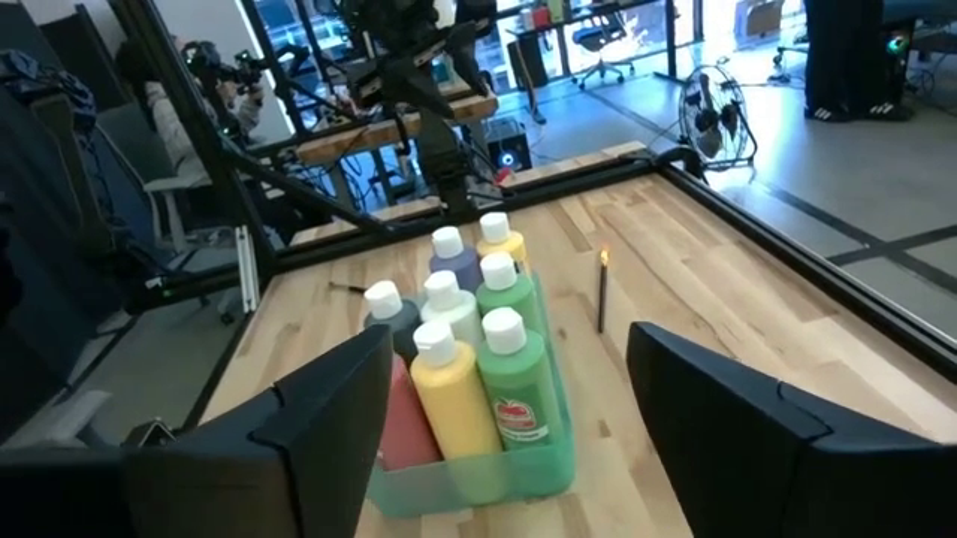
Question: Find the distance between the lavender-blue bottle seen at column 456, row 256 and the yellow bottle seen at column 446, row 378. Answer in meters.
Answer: Roughly 0.164 m

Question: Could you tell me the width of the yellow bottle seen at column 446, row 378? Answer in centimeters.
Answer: Roughly 4.5 cm

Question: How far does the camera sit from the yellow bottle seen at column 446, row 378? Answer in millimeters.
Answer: Roughly 337 mm

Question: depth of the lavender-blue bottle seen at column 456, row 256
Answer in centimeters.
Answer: Roughly 47.6 cm

